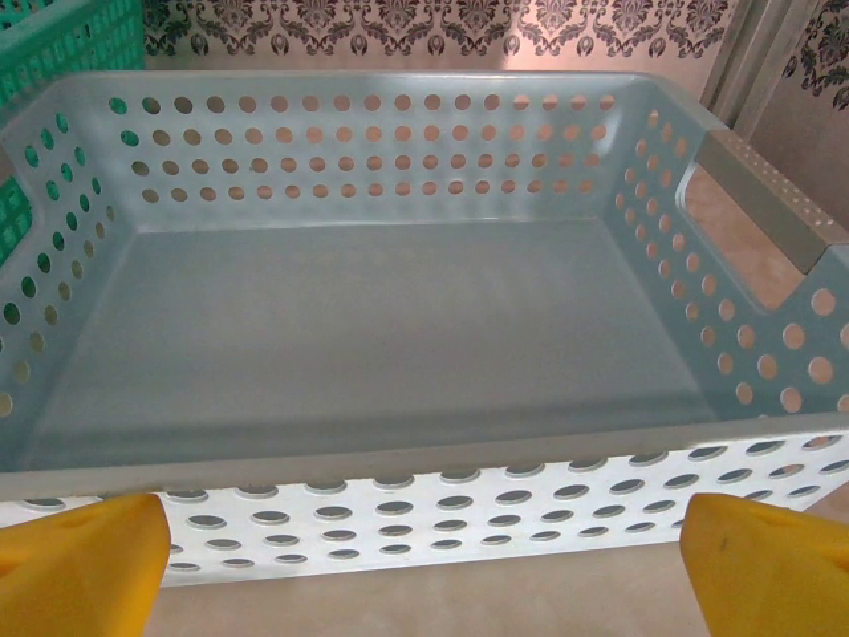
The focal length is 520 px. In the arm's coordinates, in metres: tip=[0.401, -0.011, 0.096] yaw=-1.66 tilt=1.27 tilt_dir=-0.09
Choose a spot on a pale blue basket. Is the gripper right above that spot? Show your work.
Pale blue basket: at (398, 147)
Where the gripper would land: below the image
Error right in the image ≈ -0.013 m
Error up in the image ≈ 0.216 m
Image right, in the arm's axes = (cos(yaw), sin(yaw)) = (cos(-1.66), sin(-1.66)) = (-0.089, -0.996)
Image up, in the arm's axes = (-sin(yaw), cos(yaw)) = (0.996, -0.089)
Move = error right × image right + error up × image up = -0.013 × (-0.089, -0.996) + 0.216 × (0.996, -0.089) = (0.216, -0.006) m
Target = tip + move = (0.401, -0.011) + (0.216, -0.006) = (0.617, -0.017) m
Distance to move = √(0.216² + (-0.006)²) = 0.216 m
Lined up (within 0.02 m)? 0.216 ≥ 0.02, so no
